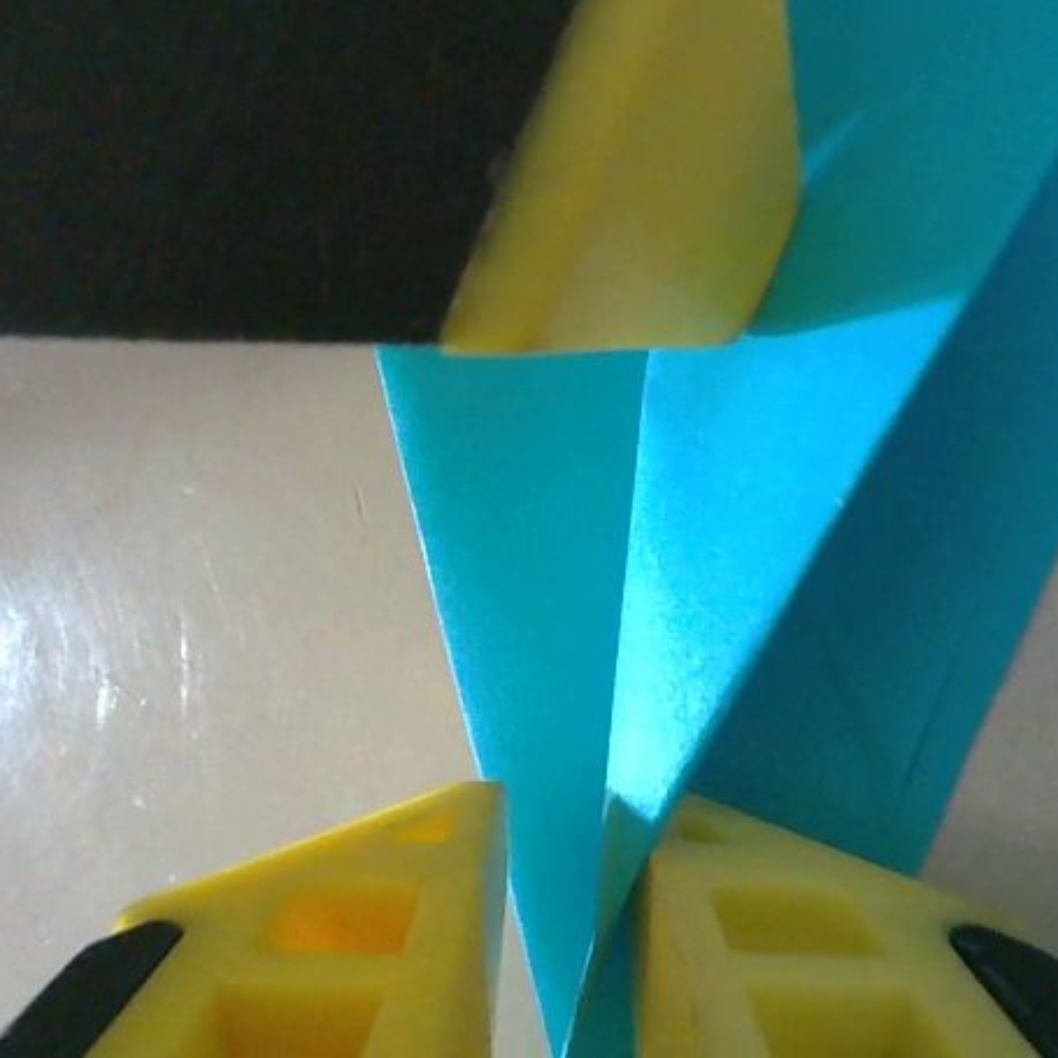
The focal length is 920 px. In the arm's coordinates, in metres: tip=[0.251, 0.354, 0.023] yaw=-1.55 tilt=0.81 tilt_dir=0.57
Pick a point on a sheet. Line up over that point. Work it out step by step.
Sheet: at (580, 619)
Going straight down, the gripper lands at: (613, 813)
Offset right in the picture ≈ -0.006 m
Offset up in the picture ≈ 0.022 m
Picture right, in the arm's axes = (cos(yaw), sin(yaw)) = (cos(-1.55), sin(-1.55)) = (0.021, -1.000)
Picture up, in the arm's axes = (-sin(yaw), cos(yaw)) = (1.000, 0.021)
Move = offset right × picture right + offset up × picture up = -0.006 × (0.021, -1.000) + 0.022 × (1.000, 0.021) = (0.022, 0.006) m
New position = tip + move = (0.251, 0.354) + (0.022, 0.006) = (0.273, 0.360) m
Distance to move = √(0.022² + 0.006²) = 0.023 m
Lined up already (within 0.02 m)? 0.023 ≥ 0.02, so no
